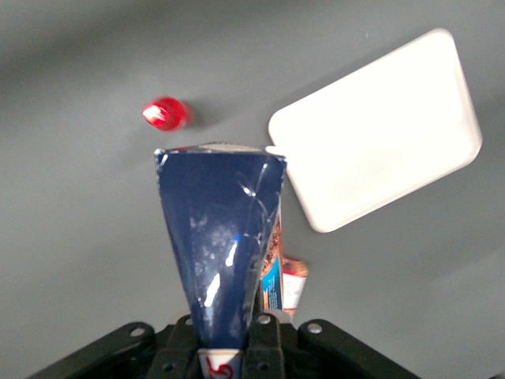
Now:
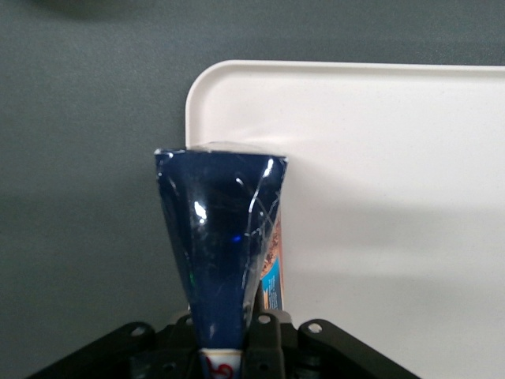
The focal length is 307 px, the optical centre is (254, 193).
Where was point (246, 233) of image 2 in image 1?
moved
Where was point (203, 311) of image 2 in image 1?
on the gripper
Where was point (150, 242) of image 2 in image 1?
hidden
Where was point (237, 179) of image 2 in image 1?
moved
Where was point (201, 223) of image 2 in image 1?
moved
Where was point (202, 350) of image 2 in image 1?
on the gripper
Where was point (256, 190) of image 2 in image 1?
moved
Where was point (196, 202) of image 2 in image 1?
moved
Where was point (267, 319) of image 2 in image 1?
on the gripper
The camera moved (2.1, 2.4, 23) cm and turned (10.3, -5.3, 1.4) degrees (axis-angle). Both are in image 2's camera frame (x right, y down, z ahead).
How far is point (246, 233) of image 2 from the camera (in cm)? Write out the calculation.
In image 1: it moved, so can't triangulate
Depth ≈ 9.8 cm
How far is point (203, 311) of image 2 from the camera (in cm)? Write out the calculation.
In image 1: it moves with the camera, so can't triangulate
Depth ≈ 9.7 cm
